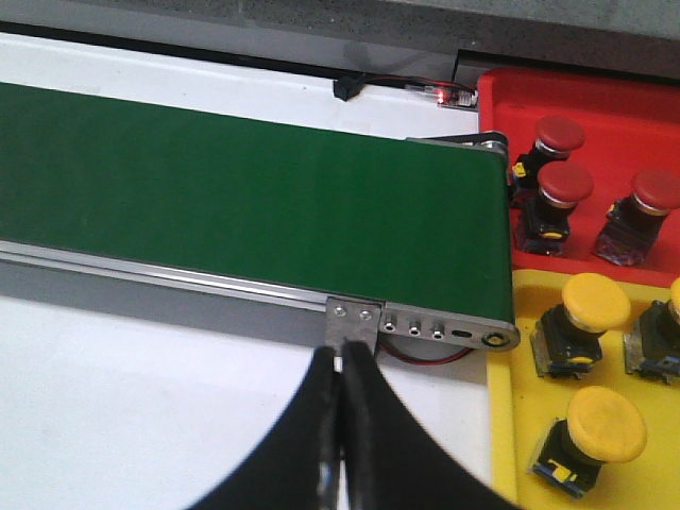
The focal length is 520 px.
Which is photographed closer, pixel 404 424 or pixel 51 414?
pixel 404 424

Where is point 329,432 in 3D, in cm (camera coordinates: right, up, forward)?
(-0.2, -2.9, 8.0)

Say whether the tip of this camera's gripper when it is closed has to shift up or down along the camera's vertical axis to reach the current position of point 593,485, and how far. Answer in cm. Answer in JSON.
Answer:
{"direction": "down", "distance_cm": 9.7}

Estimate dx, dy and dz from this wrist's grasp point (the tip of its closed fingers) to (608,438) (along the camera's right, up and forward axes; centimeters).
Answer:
(12.7, -6.2, 13.6)

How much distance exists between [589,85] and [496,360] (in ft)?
1.076

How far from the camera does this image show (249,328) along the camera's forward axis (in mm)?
373

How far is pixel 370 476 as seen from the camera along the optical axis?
0.222 ft

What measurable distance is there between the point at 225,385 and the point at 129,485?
0.254 feet

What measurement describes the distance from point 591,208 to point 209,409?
1.158 ft

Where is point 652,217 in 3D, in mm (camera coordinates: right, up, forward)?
(219, 19, 371)

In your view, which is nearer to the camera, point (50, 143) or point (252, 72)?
point (50, 143)

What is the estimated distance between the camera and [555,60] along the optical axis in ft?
1.642

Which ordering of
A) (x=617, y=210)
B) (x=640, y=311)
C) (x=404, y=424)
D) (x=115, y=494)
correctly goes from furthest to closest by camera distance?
1. (x=617, y=210)
2. (x=640, y=311)
3. (x=115, y=494)
4. (x=404, y=424)

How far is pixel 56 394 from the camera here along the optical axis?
337 millimetres

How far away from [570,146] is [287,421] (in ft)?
1.228

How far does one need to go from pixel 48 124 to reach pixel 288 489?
412mm

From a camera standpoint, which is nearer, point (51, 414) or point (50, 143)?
point (51, 414)

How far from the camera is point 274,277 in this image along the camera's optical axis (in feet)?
1.038

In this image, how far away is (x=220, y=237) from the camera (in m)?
0.335

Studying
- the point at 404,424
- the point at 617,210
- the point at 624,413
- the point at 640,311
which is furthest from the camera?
the point at 617,210

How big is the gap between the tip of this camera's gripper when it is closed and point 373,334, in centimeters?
21.2

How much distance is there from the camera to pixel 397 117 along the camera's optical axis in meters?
0.534

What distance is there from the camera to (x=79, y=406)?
0.332 metres

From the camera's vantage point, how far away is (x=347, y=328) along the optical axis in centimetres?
32.5

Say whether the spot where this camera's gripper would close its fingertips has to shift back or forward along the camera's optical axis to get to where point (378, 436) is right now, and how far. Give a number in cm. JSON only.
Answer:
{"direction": "back", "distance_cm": 4.0}

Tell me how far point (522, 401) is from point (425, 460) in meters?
0.299

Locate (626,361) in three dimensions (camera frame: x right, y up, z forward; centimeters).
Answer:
(19.3, -8.0, 35.8)
